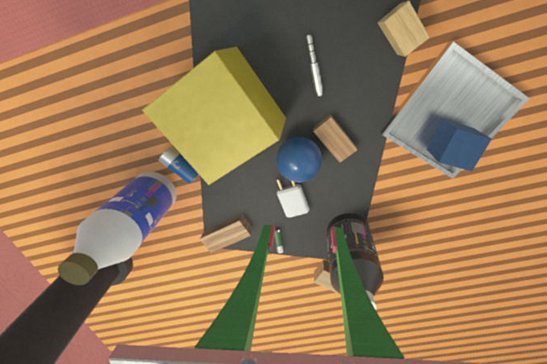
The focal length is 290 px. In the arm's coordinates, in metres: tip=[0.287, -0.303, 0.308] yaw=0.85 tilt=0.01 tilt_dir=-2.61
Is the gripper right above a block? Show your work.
Block: pixel (334, 138)
Spot straight below the gripper: (307, 129)
Offset right in the picture ≈ 0.034 m
Offset up in the picture ≈ -0.006 m
Picture right, in the arm's axes = (cos(yaw), sin(yaw)) = (cos(0.85), sin(0.85)) = (0.660, 0.751)
Picture up, in the arm's axes = (-sin(yaw), cos(yaw)) = (-0.751, 0.660)
Move = offset right · picture right + offset up · picture up = 0.034 · (0.660, 0.751) + (-0.006) · (-0.751, 0.660) = (0.027, 0.022) m
Goal = tip + move = (0.287, -0.303) + (0.027, 0.022) = (0.314, -0.281) m
Length of the move = √(0.027² + 0.022²) = 0.035 m
Lined up (within 0.02 m)? 0.035 ≥ 0.02, so no
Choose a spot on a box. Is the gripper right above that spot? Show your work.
Box: pixel (218, 115)
Spot straight below the gripper: (307, 129)
Offset right in the picture ≈ -0.088 m
Offset up in the picture ≈ 0.038 m
Picture right, in the arm's axes = (cos(yaw), sin(yaw)) = (cos(0.85), sin(0.85)) = (0.660, 0.751)
Picture up, in the arm's axes = (-sin(yaw), cos(yaw)) = (-0.751, 0.660)
Move = offset right · picture right + offset up · picture up = -0.088 · (0.660, 0.751) + 0.038 · (-0.751, 0.660) = (-0.087, -0.041) m
Goal = tip + move = (0.287, -0.303) + (-0.087, -0.041) = (0.200, -0.344) m
Length of the move = √((-0.087)² + (-0.041)²) = 0.096 m
Lined up (within 0.02 m)? 0.096 ≥ 0.02, so no
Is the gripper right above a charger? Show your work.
Charger: pixel (293, 199)
Spot straight below the gripper: (307, 129)
Offset right in the picture ≈ -0.016 m
Offset up in the picture ≈ -0.098 m
Picture right, in the arm's axes = (cos(yaw), sin(yaw)) = (cos(0.85), sin(0.85)) = (0.660, 0.751)
Picture up, in the arm's axes = (-sin(yaw), cos(yaw)) = (-0.751, 0.660)
Move = offset right · picture right + offset up · picture up = -0.016 · (0.660, 0.751) + (-0.098) · (-0.751, 0.660) = (0.063, -0.077) m
Goal = tip + move = (0.287, -0.303) + (0.063, -0.077) = (0.350, -0.380) m
Length of the move = √(0.063² + (-0.077)²) = 0.099 m
Lined up (within 0.02 m)? 0.099 ≥ 0.02, so no
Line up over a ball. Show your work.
Ball: pixel (298, 159)
Spot straight below the gripper: (307, 129)
Offset right in the picture ≈ -0.008 m
Offset up in the picture ≈ -0.019 m
Picture right, in the arm's axes = (cos(yaw), sin(yaw)) = (cos(0.85), sin(0.85)) = (0.660, 0.751)
Picture up, in the arm's axes = (-sin(yaw), cos(yaw)) = (-0.751, 0.660)
Move = offset right · picture right + offset up · picture up = -0.008 · (0.660, 0.751) + (-0.019) · (-0.751, 0.660) = (0.009, -0.019) m
Goal = tip + move = (0.287, -0.303) + (0.009, -0.019) = (0.296, -0.322) m
Length of the move = √(0.009² + (-0.019)²) = 0.021 m
Lined up to begin with (within 0.02 m)? 0.021 ≥ 0.02, so no
